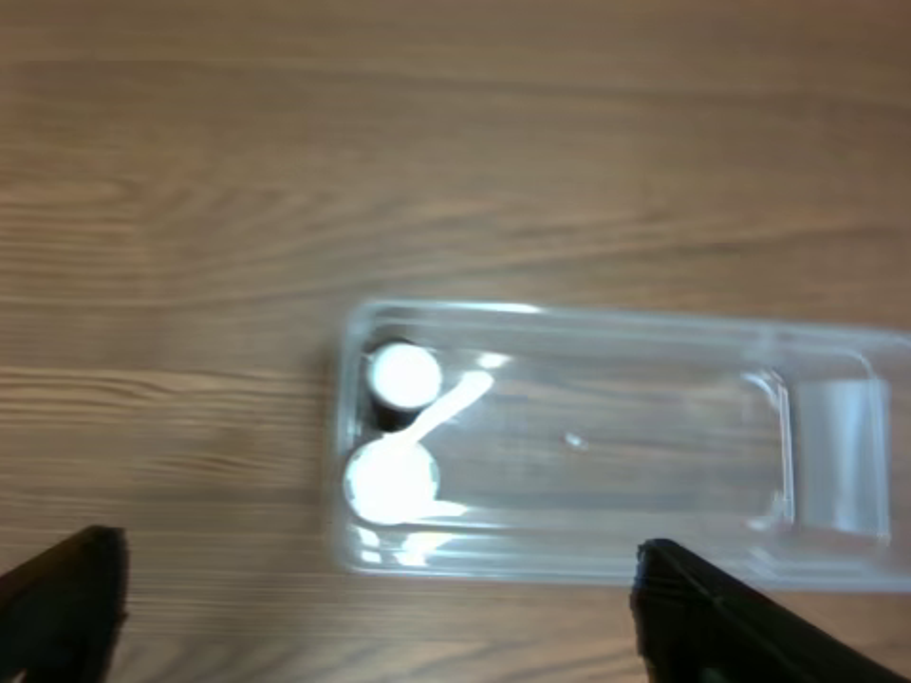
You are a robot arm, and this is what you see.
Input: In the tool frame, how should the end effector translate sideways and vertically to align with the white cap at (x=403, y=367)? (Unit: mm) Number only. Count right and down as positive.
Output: 12, 61
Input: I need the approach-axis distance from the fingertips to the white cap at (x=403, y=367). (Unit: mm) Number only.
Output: 176
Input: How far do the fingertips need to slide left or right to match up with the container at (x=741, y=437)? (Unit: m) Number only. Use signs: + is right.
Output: 0.244
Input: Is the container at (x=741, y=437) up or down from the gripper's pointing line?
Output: down
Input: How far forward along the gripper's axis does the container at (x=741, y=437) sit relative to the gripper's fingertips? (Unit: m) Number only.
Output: 0.273
